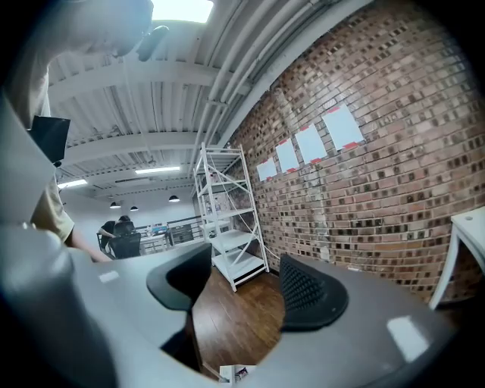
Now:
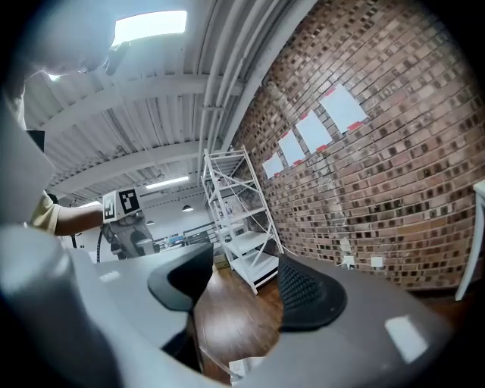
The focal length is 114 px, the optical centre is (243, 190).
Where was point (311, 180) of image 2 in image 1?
[300, 189]
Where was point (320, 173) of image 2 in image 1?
[311, 184]
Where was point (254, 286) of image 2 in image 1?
[233, 283]
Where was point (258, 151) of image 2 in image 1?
[255, 153]
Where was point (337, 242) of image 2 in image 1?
[317, 249]
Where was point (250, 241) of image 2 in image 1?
[234, 239]
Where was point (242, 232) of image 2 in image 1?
[226, 229]
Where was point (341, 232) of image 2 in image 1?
[322, 241]
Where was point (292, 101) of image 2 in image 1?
[296, 111]
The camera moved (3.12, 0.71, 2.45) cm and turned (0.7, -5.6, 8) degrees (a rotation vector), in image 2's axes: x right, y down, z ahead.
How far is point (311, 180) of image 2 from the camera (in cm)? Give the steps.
Match in image 1: (300, 189)
Lens distortion: too large to triangulate
Depth ≈ 90.3 cm
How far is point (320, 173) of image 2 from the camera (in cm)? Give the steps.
Match in image 1: (311, 184)
Lens distortion: too large to triangulate
Depth ≈ 80.8 cm
